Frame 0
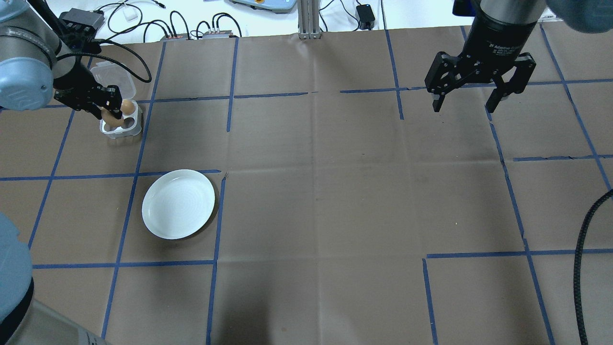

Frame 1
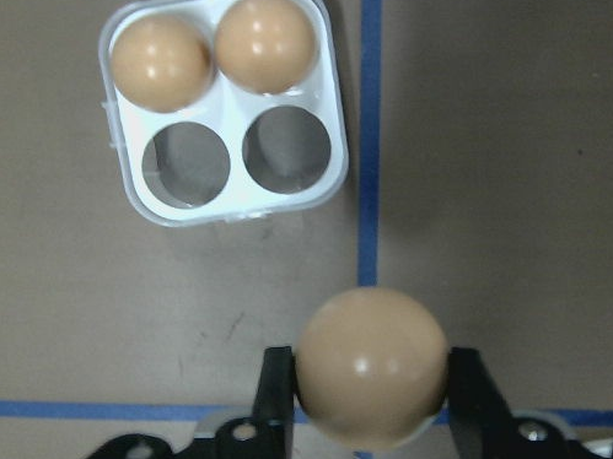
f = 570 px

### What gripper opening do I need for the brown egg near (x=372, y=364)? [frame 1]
3.7 centimetres

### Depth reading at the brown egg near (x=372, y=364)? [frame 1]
13.1 centimetres

